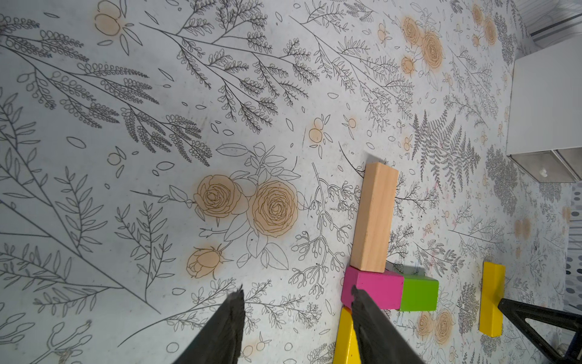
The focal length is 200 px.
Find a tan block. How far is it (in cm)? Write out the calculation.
Position in the image: (380, 177)
Opposite edges: (357, 214), (391, 219)
Apparent span = √((391 - 357)² + (219 - 214)²) = 34 px
Real span ≈ 3.2 cm
Distance from the camera = focal length · real span / apparent span = 200 · 3.2 / 34 = 18.8 cm
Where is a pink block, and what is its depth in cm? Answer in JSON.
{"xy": [382, 286], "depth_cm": 17.8}
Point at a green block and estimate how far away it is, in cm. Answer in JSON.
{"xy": [421, 287], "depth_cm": 20.4}
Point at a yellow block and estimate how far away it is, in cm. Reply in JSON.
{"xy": [494, 271], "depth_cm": 28.6}
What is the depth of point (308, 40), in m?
0.165
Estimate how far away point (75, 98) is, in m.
0.101
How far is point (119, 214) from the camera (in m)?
0.109
